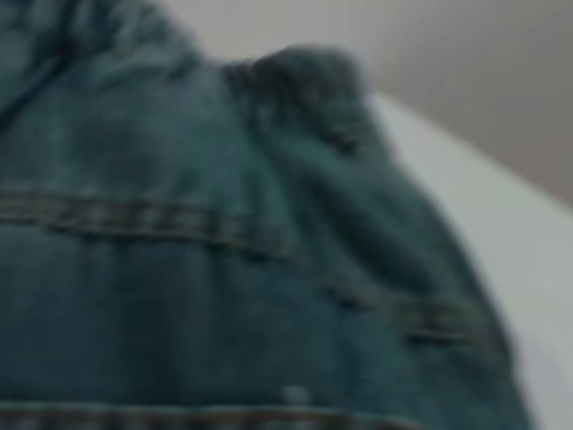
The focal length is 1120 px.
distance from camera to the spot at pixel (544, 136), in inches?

About 37.9 inches.

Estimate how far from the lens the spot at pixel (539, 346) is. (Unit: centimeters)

About 46.0 centimeters.

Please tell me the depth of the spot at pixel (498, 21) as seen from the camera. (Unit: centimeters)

About 78.5 centimeters.

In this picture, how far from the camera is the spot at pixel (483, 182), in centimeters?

About 66.0 centimeters.

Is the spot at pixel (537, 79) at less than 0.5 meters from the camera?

No.

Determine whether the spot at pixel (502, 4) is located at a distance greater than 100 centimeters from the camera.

No.

